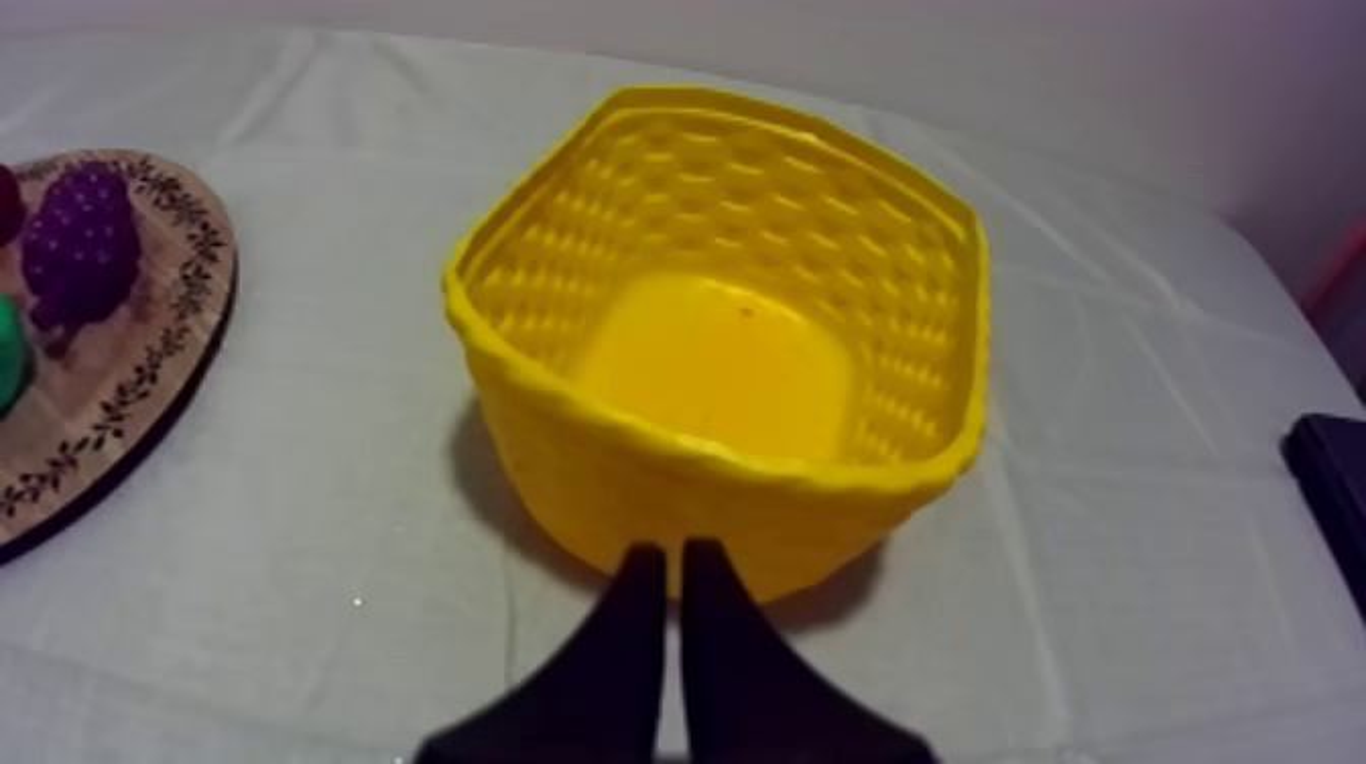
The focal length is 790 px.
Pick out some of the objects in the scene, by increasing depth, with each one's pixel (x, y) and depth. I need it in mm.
1. brown wooden plate: [86, 411], 269 mm
2. purple toy grapes: [82, 246], 286 mm
3. yellow plastic basket: [753, 326], 407 mm

